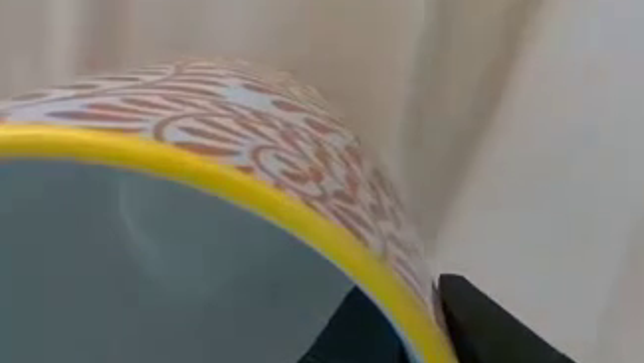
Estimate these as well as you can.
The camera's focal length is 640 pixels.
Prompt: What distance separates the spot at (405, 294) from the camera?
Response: 70mm

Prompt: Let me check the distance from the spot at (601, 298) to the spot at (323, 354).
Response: 162mm

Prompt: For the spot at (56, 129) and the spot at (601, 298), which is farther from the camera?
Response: the spot at (601, 298)

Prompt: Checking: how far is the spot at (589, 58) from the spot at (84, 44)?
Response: 142mm

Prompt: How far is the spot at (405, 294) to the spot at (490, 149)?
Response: 129mm

